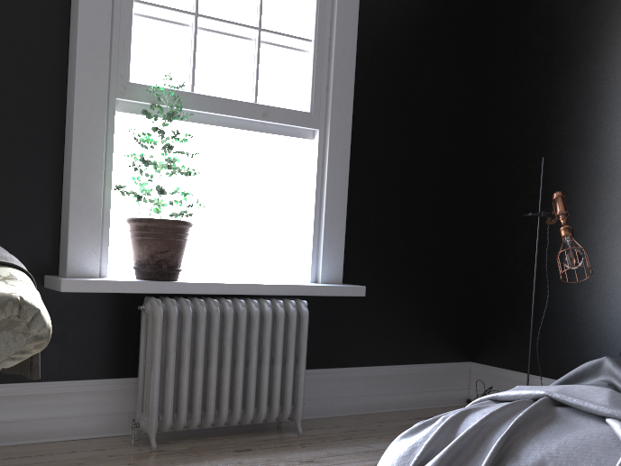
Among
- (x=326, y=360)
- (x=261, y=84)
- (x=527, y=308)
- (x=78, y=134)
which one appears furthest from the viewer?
(x=527, y=308)

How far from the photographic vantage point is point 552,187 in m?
5.65

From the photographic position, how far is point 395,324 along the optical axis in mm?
5724

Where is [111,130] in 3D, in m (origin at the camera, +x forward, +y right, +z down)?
(4.39, -1.09, -0.56)

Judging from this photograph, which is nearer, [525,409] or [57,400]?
[525,409]

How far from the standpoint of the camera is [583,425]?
8.03 feet

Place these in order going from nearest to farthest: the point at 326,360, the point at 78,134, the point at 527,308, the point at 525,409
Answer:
the point at 525,409 → the point at 78,134 → the point at 326,360 → the point at 527,308

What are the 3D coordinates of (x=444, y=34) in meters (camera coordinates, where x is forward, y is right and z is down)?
(5.93, 0.98, -1.44)

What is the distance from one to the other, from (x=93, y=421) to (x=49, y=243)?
3.37 ft

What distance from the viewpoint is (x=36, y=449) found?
4131mm

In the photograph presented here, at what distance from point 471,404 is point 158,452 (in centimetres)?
197

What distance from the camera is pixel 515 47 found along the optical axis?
602cm

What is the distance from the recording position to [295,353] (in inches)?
193

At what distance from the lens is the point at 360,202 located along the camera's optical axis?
552cm

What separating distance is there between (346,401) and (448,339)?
1.05 m

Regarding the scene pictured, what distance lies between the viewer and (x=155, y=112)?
4.59 m

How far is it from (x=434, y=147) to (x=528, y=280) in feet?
3.87

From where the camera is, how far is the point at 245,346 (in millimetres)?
4702

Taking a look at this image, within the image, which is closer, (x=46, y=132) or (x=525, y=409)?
(x=525, y=409)

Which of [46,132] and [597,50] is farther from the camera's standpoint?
[597,50]

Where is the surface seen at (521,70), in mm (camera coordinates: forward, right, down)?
(5953, 1541, -1183)

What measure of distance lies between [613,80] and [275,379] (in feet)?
9.61

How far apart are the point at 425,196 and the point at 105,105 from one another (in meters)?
2.50
